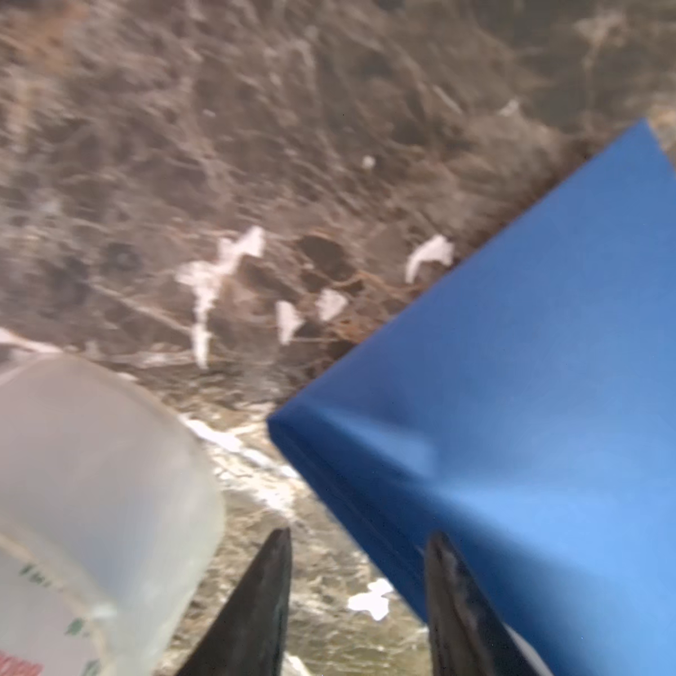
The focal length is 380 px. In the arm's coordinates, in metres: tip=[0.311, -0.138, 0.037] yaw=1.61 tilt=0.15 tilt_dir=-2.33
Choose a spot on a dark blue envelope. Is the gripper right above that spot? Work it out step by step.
Dark blue envelope: at (574, 414)
Where the gripper would land: (364, 487)
Offset right in the picture ≈ 0.053 m
Offset up in the picture ≈ 0.029 m
Picture right, in the arm's axes = (cos(yaw), sin(yaw)) = (cos(1.61), sin(1.61)) = (-0.039, 0.999)
Picture up, in the arm's axes = (-sin(yaw), cos(yaw)) = (-0.999, -0.039)
Move = offset right · picture right + offset up · picture up = 0.053 · (-0.039, 0.999) + 0.029 · (-0.999, -0.039) = (-0.031, 0.052) m
New position = tip + move = (0.311, -0.138) + (-0.031, 0.052) = (0.280, -0.086) m
Distance to move = √((-0.031)² + 0.052²) = 0.061 m
Lined up (within 0.02 m)? 0.061 ≥ 0.02, so no
